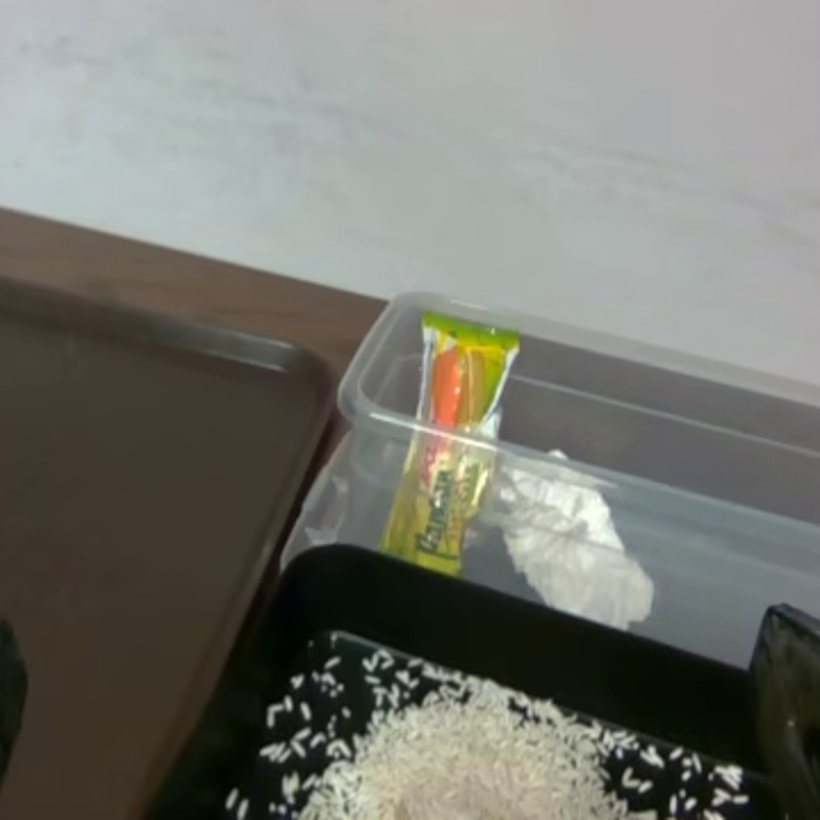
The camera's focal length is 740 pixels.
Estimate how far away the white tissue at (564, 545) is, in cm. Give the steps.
Physical size ≈ 4.5 cm
Endpoints: (521, 571), (610, 519)
Apparent size = sqrt((610 - 521)^2 + (571 - 519)^2) = 103 px
Depth = focal length * physical size / apparent size = 740 * 4.5 / 103 = 32.3 cm
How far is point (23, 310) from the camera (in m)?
0.500
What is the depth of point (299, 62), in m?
0.547
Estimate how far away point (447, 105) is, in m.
0.537
